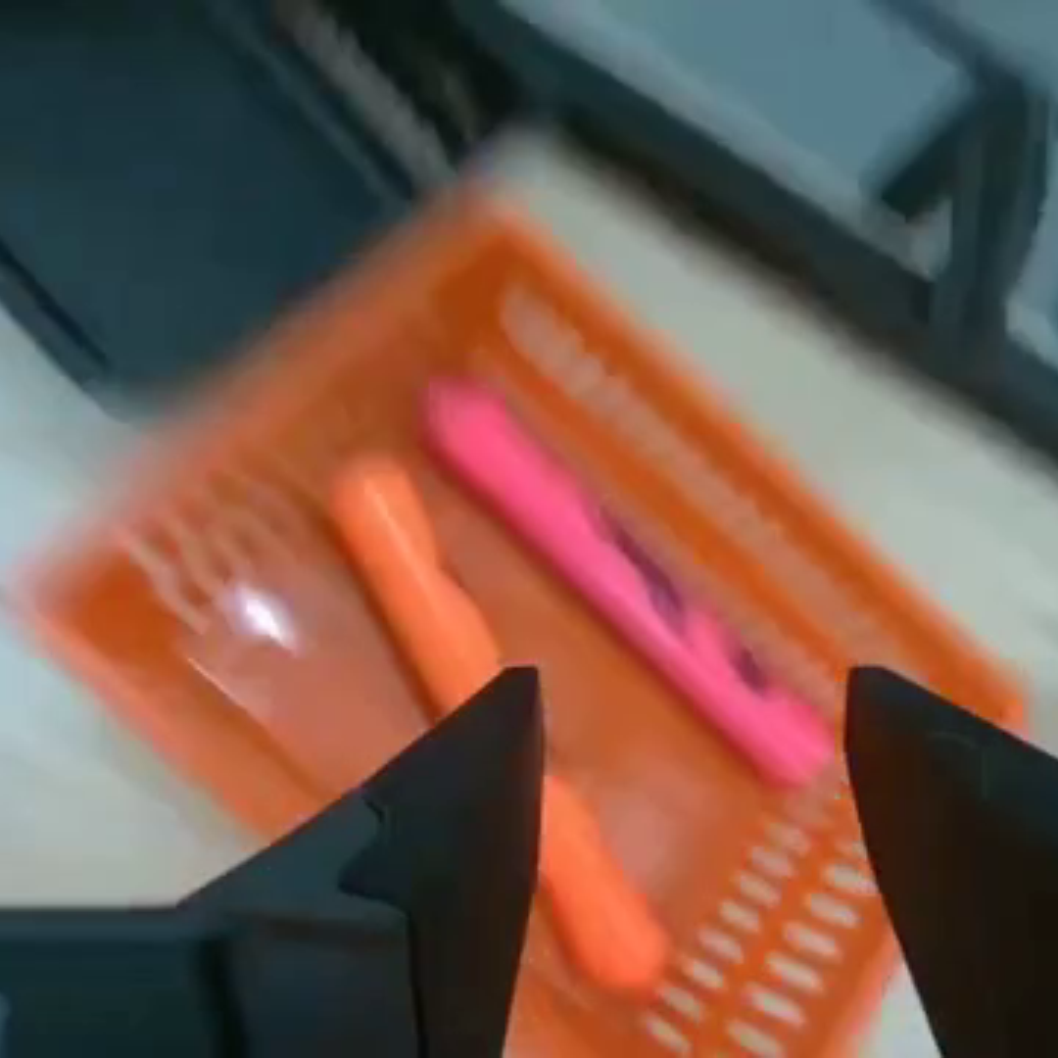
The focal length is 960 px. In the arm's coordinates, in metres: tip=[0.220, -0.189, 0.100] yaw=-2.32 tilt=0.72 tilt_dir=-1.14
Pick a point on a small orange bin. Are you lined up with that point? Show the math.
Small orange bin: at (248, 559)
Going straight down, the gripper lands at: (489, 758)
Offset right in the picture ≈ -0.054 m
Offset up in the picture ≈ 0.036 m
Picture right, in the arm's axes = (cos(yaw), sin(yaw)) = (cos(-2.32), sin(-2.32)) = (-0.681, -0.732)
Picture up, in the arm's axes = (-sin(yaw), cos(yaw)) = (0.732, -0.681)
Move = offset right · picture right + offset up · picture up = -0.054 · (-0.681, -0.732) + 0.036 · (0.732, -0.681) = (0.063, 0.015) m
Goal = tip + move = (0.220, -0.189) + (0.063, 0.015) = (0.283, -0.174) m
Distance to move = √(0.063² + 0.015²) = 0.065 m
Lined up (within 0.02 m)? 0.065 ≥ 0.02, so no
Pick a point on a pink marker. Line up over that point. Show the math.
Pink marker: at (601, 574)
Going straight down, the gripper lands at: (489, 758)
Offset right in the picture ≈ 0.021 m
Offset up in the picture ≈ 0.040 m
Picture right, in the arm's axes = (cos(yaw), sin(yaw)) = (cos(-2.32), sin(-2.32)) = (-0.681, -0.732)
Picture up, in the arm's axes = (-sin(yaw), cos(yaw)) = (0.732, -0.681)
Move = offset right · picture right + offset up · picture up = 0.021 · (-0.681, -0.732) + 0.040 · (0.732, -0.681) = (0.015, -0.043) m
Goal = tip + move = (0.220, -0.189) + (0.015, -0.043) = (0.235, -0.232) m
Distance to move = √(0.015² + (-0.043)²) = 0.046 m
Lined up to begin with (within 0.02 m)? 0.046 ≥ 0.02, so no
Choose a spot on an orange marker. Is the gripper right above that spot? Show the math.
Orange marker: at (442, 636)
Going straight down, the gripper lands at: (489, 758)
Offset right in the picture ≈ -0.015 m
Offset up in the picture ≈ 0.023 m
Picture right, in the arm's axes = (cos(yaw), sin(yaw)) = (cos(-2.32), sin(-2.32)) = (-0.681, -0.732)
Picture up, in the arm's axes = (-sin(yaw), cos(yaw)) = (0.732, -0.681)
Move = offset right · picture right + offset up · picture up = -0.015 · (-0.681, -0.732) + 0.023 · (0.732, -0.681) = (0.027, -0.005) m
Goal = tip + move = (0.220, -0.189) + (0.027, -0.005) = (0.247, -0.194) m
Distance to move = √(0.027² + (-0.005)²) = 0.027 m
Lined up (within 0.02 m)? 0.027 ≥ 0.02, so no
